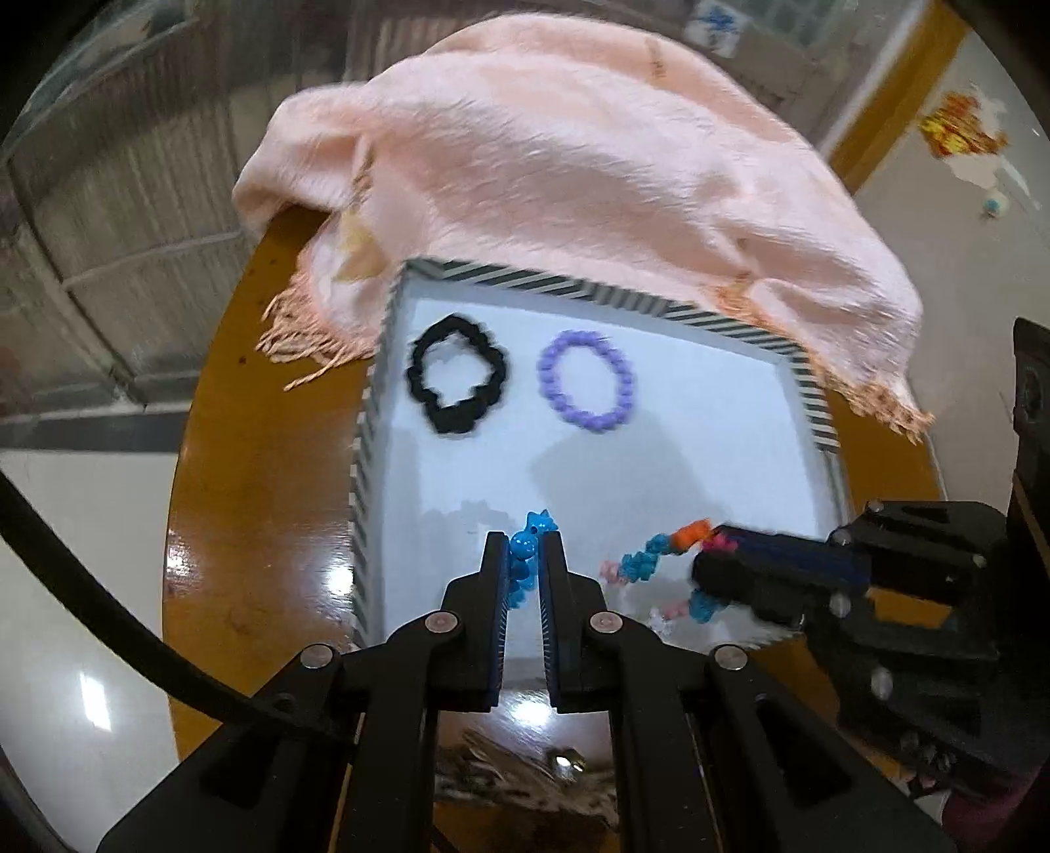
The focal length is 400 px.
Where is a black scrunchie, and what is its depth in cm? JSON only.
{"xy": [461, 416], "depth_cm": 21.1}
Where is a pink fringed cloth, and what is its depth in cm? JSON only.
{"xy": [570, 146], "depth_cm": 21.3}
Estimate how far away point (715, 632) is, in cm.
20.8
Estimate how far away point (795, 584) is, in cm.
8.9
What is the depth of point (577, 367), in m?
0.255
